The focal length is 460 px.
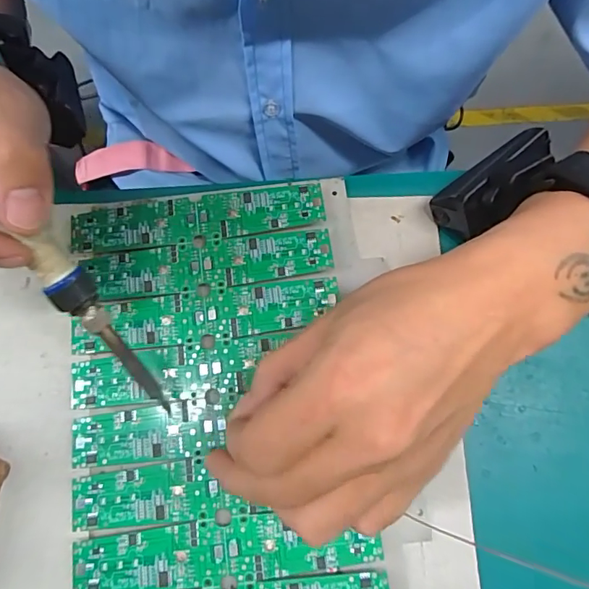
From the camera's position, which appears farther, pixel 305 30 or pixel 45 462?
pixel 305 30

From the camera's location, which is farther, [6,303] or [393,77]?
[393,77]

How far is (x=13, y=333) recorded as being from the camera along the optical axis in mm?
262

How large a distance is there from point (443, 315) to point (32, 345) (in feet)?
0.732

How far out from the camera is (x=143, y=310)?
256mm

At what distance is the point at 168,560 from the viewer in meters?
0.229

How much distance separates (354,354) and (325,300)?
0.088 m

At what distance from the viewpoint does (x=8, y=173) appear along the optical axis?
0.536 ft

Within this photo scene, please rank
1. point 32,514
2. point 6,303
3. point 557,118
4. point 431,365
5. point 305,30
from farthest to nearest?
point 557,118 → point 305,30 → point 6,303 → point 32,514 → point 431,365

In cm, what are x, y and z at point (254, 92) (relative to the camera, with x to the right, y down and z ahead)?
(-3.0, -15.1, 33.4)

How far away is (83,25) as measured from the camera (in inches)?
10.90

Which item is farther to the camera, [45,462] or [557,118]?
[557,118]

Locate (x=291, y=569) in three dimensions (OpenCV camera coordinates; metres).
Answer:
(-0.002, 0.131, 0.230)

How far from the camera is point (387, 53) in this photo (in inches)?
12.05

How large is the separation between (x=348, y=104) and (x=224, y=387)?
231mm

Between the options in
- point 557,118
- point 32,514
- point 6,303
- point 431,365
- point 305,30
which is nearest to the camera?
point 431,365

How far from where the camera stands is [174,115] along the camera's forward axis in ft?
1.154

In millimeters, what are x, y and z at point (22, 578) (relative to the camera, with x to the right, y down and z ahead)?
(-137, 141, 233)

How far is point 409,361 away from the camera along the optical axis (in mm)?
176

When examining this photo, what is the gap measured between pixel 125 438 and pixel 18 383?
73mm

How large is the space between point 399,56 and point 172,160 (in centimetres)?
25.9

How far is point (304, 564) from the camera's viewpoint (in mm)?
231

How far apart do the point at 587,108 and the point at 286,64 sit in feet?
3.359
